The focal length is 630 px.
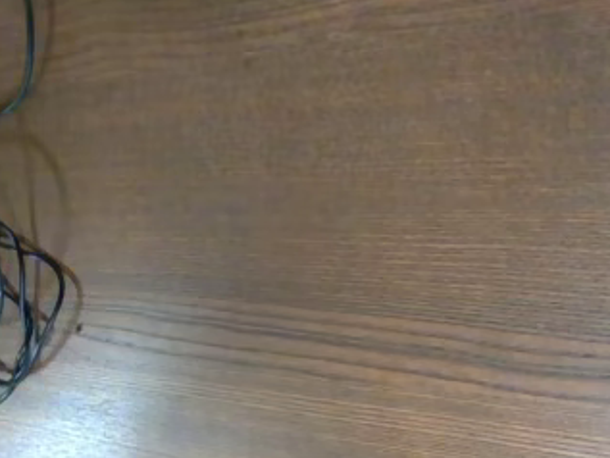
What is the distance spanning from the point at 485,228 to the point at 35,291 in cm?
28.8

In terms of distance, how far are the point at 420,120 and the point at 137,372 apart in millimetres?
226

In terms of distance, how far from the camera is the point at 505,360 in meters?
0.295

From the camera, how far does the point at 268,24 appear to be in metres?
0.317

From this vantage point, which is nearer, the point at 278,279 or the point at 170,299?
the point at 278,279

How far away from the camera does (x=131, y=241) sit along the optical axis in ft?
1.205

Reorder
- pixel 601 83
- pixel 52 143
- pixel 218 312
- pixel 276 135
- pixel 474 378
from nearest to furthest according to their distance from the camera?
pixel 601 83
pixel 474 378
pixel 276 135
pixel 218 312
pixel 52 143

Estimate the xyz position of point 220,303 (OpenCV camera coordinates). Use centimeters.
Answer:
(-4.8, 4.2, 35.0)

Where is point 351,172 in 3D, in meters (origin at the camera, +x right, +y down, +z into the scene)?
(0.022, -0.027, 0.311)

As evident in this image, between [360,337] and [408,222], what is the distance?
0.065 metres

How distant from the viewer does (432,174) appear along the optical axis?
297mm

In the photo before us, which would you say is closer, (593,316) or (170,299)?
(593,316)

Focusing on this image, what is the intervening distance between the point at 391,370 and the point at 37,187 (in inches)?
9.77

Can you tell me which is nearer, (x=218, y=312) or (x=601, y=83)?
(x=601, y=83)

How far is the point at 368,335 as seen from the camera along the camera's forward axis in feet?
1.046

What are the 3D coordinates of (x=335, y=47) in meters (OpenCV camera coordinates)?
(0.014, -0.086, 0.306)

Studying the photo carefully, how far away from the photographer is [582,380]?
0.283m

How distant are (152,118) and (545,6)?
7.97 inches

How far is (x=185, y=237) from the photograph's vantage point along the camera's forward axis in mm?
352

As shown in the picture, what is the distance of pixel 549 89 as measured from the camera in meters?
0.274

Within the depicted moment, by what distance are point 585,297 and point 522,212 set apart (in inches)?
1.78

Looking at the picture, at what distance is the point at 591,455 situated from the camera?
0.285 metres

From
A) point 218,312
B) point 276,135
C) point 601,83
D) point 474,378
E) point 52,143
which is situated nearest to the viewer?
point 601,83
